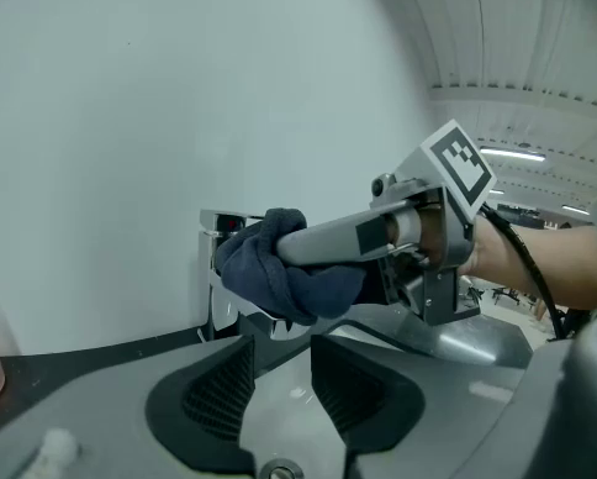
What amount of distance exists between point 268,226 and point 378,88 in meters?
0.823

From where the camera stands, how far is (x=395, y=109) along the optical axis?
0.738 metres

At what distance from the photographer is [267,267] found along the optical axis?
115mm

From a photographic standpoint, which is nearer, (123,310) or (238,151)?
(123,310)

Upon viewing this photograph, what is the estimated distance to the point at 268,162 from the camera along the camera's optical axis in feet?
0.972

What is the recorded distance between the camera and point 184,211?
0.209 m

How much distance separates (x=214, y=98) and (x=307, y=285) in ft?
0.893

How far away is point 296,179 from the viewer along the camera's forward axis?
353mm

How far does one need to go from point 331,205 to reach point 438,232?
1.114ft

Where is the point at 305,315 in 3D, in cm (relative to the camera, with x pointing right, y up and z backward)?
(0.5, -5.0, -11.7)

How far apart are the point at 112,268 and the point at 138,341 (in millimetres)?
94

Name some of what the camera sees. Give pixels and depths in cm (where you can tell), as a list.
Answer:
- cloth (278, 275): 11.4 cm
- faucet (209, 262): 18.2 cm
- drain (280, 475)

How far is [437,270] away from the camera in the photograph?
0.125 m

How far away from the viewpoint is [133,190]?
0.159 meters

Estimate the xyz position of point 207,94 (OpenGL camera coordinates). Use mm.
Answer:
(-118, 200, -199)

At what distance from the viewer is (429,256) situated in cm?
12.8

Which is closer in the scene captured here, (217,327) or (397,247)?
(397,247)

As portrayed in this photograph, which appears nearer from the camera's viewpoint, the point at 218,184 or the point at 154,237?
the point at 154,237
